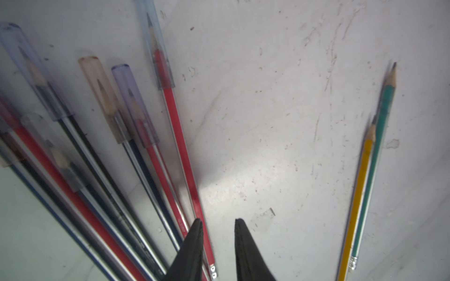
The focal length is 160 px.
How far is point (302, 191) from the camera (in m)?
0.137
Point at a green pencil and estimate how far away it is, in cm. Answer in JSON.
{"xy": [389, 85], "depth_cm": 12.6}
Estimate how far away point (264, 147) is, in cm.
12.2
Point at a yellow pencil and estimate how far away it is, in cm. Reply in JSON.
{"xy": [369, 141], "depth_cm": 13.4}
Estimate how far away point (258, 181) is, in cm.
12.8
